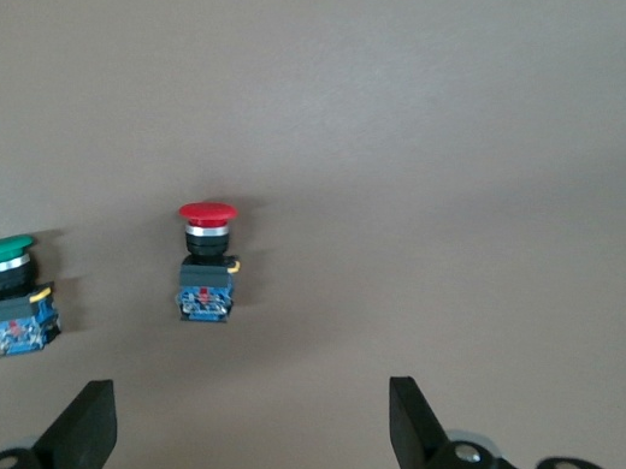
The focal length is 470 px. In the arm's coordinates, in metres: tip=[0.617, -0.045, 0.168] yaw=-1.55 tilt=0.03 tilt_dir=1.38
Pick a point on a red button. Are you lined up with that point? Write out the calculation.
Red button: at (206, 214)
Where the gripper would land: (272, 272)
Error right in the image ≈ -0.041 m
Error up in the image ≈ 0.046 m
Image right, in the arm's axes = (cos(yaw), sin(yaw)) = (cos(-1.55), sin(-1.55)) = (0.021, -1.000)
Image up, in the arm's axes = (-sin(yaw), cos(yaw)) = (1.000, 0.021)
Move = error right × image right + error up × image up = -0.041 × (0.021, -1.000) + 0.046 × (1.000, 0.021) = (0.045, 0.042) m
Target = tip + move = (0.617, -0.045) + (0.045, 0.042) = (0.662, -0.003) m
Length of the move = √(0.045² + 0.042²) = 0.062 m
Lined up (within 0.02 m)? 0.062 ≥ 0.02, so no
